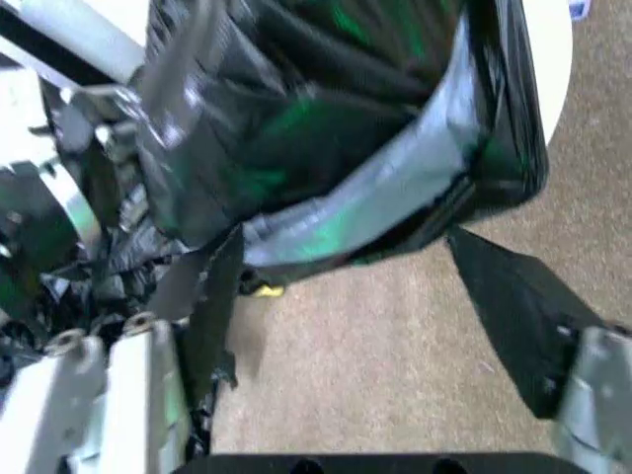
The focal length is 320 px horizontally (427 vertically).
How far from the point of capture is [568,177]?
338mm

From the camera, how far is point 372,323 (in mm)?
465

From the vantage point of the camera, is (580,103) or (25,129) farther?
(580,103)

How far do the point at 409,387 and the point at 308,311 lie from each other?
0.703 feet

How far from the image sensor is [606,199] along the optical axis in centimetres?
31.1

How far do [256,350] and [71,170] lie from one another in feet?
1.589

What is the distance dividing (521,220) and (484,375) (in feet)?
0.449

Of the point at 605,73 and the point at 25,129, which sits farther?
the point at 605,73

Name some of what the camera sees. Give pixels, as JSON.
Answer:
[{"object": "pale strip", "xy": [375, 198]}]

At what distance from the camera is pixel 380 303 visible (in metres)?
0.464

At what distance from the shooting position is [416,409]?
0.387 metres

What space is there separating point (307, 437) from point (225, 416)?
0.241 meters

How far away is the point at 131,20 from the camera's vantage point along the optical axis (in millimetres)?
597

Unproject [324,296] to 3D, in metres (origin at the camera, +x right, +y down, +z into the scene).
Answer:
(0.020, 0.071, 0.549)

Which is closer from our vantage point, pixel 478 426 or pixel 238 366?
pixel 478 426

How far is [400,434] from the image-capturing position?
15.63 inches

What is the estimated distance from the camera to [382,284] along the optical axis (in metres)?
0.469

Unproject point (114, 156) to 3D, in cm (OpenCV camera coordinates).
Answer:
(-13.3, -4.3, 21.4)
